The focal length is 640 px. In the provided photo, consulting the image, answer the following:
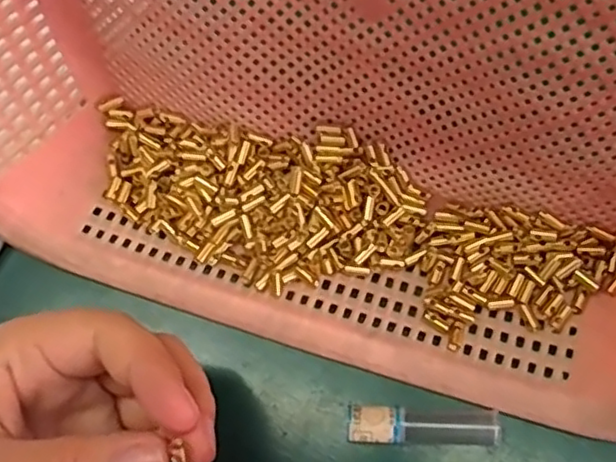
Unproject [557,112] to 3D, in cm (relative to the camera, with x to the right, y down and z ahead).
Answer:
(8.1, -3.9, 20.3)

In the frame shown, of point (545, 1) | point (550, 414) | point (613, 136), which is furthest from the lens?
point (550, 414)

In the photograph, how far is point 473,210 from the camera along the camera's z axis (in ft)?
0.841

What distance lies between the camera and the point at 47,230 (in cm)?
26.6

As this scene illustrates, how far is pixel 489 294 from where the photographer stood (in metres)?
0.249

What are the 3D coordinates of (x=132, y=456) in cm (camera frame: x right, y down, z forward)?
(-4.5, 5.8, 17.3)

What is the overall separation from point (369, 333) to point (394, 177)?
0.063m

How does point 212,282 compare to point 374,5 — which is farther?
point 212,282

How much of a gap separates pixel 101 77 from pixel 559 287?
0.680 ft

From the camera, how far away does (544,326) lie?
0.793ft

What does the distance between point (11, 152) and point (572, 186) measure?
215mm

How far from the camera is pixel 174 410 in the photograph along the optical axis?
17.4cm

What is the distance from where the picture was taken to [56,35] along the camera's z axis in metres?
0.258

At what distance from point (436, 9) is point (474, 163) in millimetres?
63

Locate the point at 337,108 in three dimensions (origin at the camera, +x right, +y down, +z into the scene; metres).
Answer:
(0.012, -0.048, 0.251)

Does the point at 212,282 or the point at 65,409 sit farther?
the point at 212,282

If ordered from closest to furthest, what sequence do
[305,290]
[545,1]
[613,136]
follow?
[545,1] → [613,136] → [305,290]

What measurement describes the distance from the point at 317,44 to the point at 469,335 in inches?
4.86

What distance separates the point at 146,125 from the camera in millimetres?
282

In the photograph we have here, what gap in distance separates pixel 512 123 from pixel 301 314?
10.7 cm

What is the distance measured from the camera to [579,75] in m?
0.189

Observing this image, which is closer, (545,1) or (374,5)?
(545,1)

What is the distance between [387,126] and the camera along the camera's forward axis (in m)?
0.249
